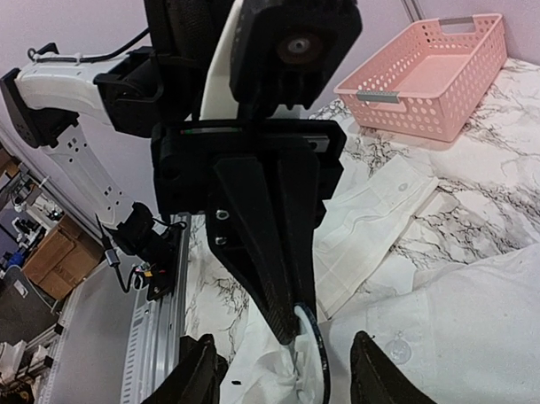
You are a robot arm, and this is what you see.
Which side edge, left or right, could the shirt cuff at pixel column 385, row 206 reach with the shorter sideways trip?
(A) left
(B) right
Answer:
B
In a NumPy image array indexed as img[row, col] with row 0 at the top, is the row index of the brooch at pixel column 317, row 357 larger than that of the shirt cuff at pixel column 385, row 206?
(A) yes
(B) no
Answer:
A
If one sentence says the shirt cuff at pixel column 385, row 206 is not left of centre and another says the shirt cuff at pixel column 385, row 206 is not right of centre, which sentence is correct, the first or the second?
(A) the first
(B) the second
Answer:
A
